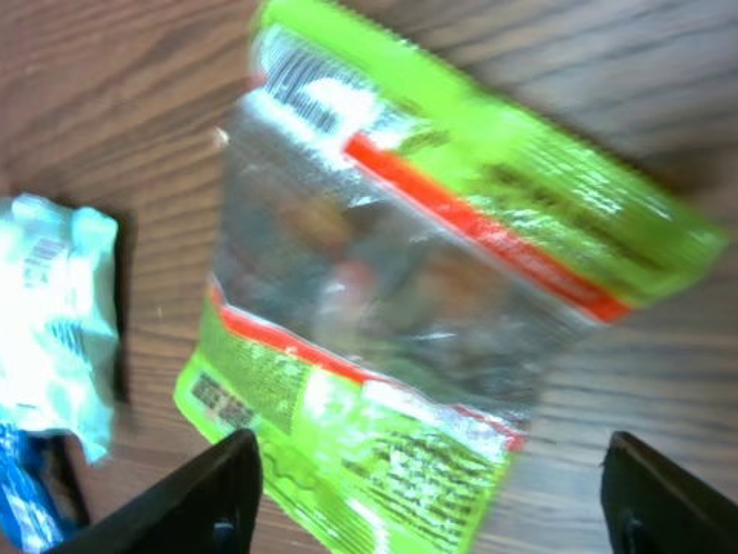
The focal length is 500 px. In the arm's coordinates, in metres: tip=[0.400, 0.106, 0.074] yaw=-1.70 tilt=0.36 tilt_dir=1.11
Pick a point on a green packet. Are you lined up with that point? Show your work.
Green packet: pixel (405, 391)
Spot straight below the gripper: (512, 304)
Gap right in the picture: about -0.032 m
Gap up in the picture: about -0.030 m
Picture right, in the arm's axes = (cos(yaw), sin(yaw)) = (cos(-1.70), sin(-1.70)) = (-0.129, -0.992)
Picture up, in the arm's axes = (-sin(yaw), cos(yaw)) = (0.992, -0.129)
Move = gap right * picture right + gap up * picture up = -0.032 * (-0.129, -0.992) + (-0.030) * (0.992, -0.129) = (-0.026, 0.036) m
Target = tip + move = (0.400, 0.106) + (-0.026, 0.036) = (0.374, 0.142) m
Distance to move = sqrt((-0.026)^2 + 0.036^2) = 0.044 m
Lined up (within 0.02 m)? 0.044 >= 0.02, so no
